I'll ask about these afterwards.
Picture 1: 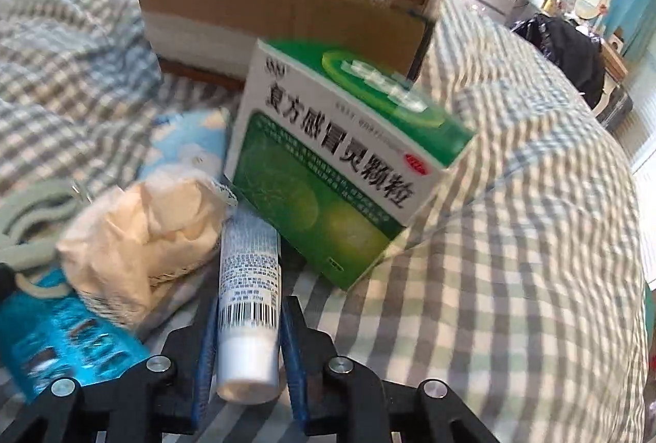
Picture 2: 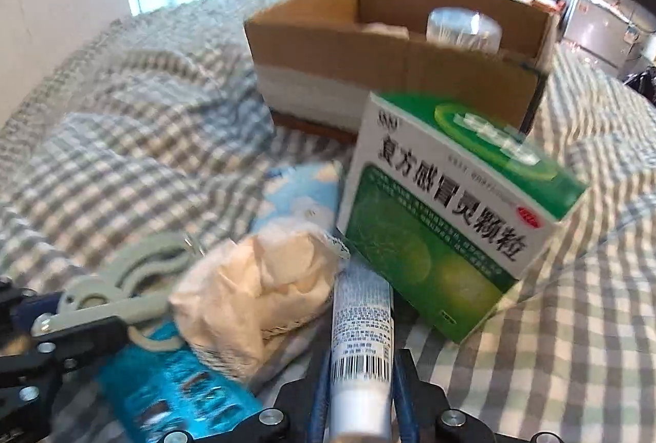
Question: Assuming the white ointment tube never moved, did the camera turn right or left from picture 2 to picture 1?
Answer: right

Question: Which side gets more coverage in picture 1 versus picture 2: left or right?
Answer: right

